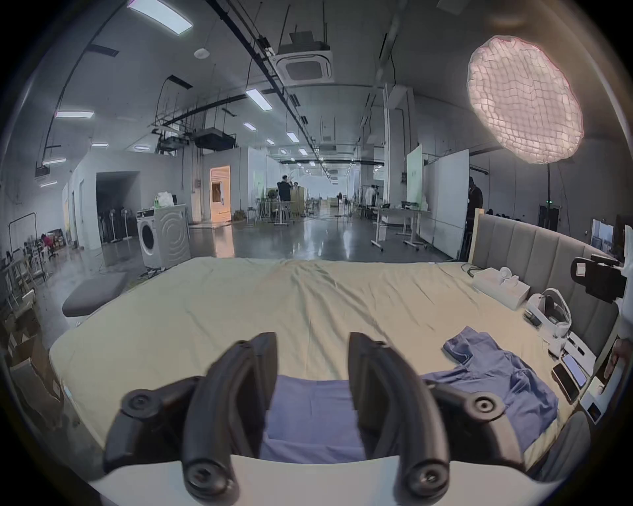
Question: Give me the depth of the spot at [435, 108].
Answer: Around 466.0 centimeters.

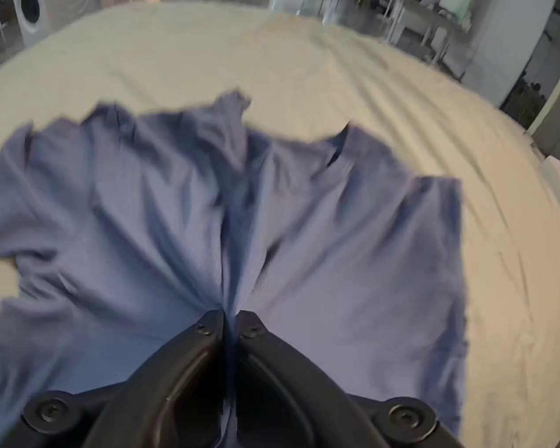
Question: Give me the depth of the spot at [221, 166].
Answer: Around 18.5 centimeters.

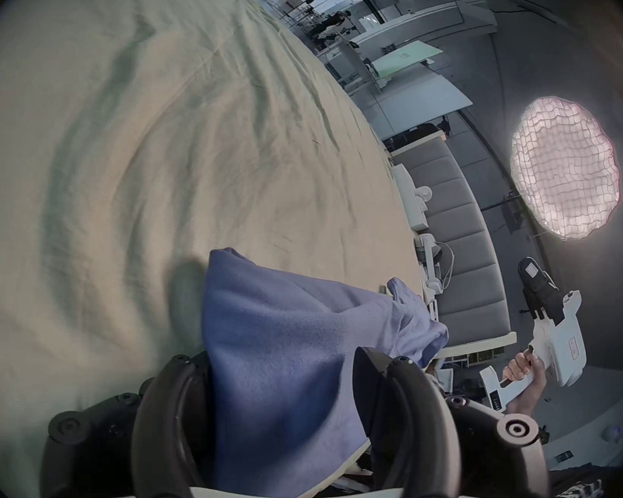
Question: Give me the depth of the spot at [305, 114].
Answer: Around 27.7 centimeters.

